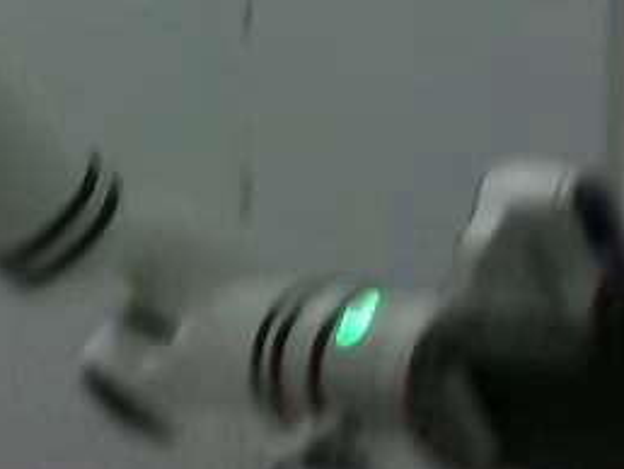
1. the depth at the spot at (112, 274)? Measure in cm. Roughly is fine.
The depth is 51 cm.
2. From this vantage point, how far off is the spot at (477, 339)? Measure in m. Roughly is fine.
That's 0.41 m.
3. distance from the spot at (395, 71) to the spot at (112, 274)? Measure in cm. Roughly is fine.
I'd say 105 cm.
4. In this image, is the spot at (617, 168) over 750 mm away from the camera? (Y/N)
Y.
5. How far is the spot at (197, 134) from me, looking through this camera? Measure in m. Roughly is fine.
1.54 m or so.
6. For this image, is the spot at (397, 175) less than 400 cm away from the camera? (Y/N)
Y.
